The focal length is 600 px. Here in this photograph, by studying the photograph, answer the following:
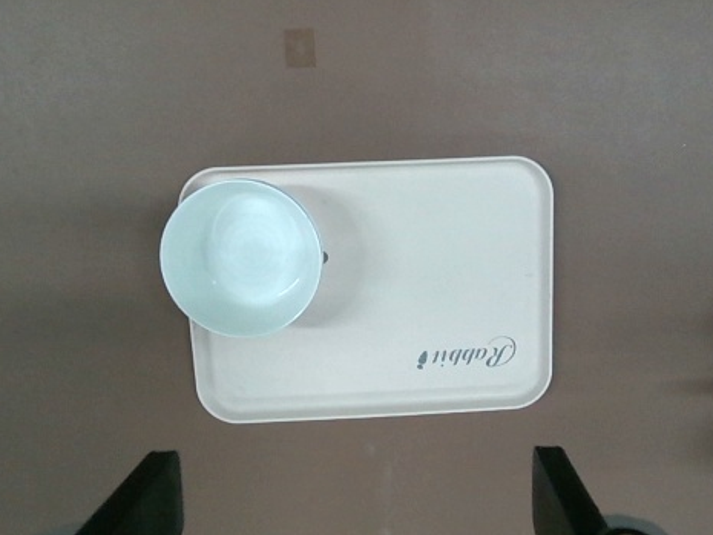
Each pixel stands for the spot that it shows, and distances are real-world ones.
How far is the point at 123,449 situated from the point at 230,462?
9.5 centimetres

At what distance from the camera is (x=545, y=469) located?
13.6 centimetres

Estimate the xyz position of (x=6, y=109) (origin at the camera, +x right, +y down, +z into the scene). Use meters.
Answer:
(-0.278, -0.126, 0.484)

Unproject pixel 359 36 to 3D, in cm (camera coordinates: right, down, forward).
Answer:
(0.3, -18.3, 46.2)

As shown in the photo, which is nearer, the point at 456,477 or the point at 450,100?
the point at 450,100

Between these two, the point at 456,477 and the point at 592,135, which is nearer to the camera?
the point at 592,135

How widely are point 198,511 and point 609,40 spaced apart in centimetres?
54.3

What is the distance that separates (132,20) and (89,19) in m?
0.033

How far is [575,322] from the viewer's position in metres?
0.510

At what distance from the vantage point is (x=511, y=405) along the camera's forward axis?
0.528m

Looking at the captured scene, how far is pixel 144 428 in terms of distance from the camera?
0.544 metres

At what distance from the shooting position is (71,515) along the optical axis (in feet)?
1.857

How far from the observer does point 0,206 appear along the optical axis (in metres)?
0.502

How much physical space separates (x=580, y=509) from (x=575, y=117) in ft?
1.362

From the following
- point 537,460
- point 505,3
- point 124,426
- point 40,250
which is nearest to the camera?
point 537,460

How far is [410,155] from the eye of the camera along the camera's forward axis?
0.482 metres

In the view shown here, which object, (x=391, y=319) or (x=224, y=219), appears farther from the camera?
(x=391, y=319)

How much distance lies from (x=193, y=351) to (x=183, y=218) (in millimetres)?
133

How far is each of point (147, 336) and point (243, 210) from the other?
0.144 m

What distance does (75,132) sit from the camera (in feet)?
1.597

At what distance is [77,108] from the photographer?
0.482 metres

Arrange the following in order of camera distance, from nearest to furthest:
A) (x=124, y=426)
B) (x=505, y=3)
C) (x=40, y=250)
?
(x=505, y=3) < (x=40, y=250) < (x=124, y=426)

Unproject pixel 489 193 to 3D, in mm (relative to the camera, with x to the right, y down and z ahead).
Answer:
(111, -61, 486)
